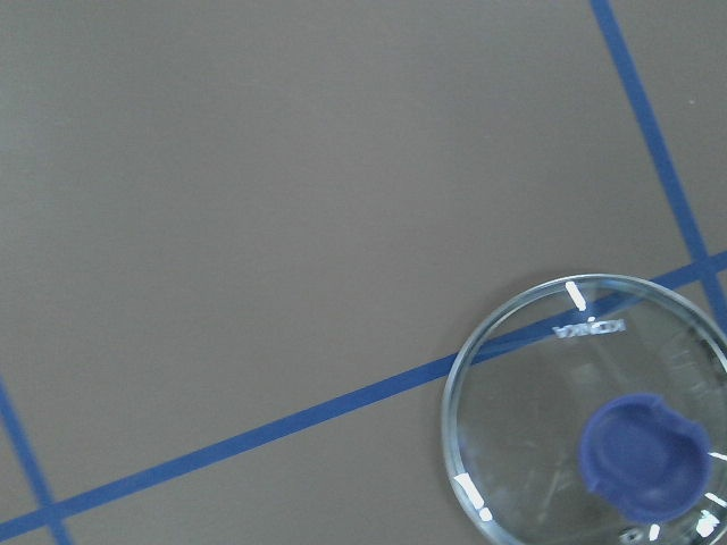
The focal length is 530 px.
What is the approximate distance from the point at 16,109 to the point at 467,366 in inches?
11.69

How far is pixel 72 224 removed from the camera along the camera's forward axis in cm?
30.2

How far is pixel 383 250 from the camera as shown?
0.30m

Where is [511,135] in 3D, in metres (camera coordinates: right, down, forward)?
(0.084, -0.079, 0.299)

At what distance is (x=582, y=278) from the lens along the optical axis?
11.79 inches

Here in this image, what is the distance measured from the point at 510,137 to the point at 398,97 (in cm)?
6.8

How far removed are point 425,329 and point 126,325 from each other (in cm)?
17.2

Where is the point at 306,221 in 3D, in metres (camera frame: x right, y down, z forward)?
(-0.033, -0.030, 0.301)

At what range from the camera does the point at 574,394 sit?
301 millimetres

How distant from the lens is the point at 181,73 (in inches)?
11.79

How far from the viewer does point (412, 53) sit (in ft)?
0.98

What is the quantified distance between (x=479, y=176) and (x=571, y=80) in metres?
0.07

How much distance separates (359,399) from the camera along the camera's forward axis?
0.992ft

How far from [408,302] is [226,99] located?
15.5 centimetres

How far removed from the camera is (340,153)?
0.983 feet

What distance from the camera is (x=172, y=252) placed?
0.991 ft

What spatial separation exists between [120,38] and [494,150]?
22.2 centimetres

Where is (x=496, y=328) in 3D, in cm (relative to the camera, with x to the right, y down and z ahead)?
(7.6, 3.1, 30.1)
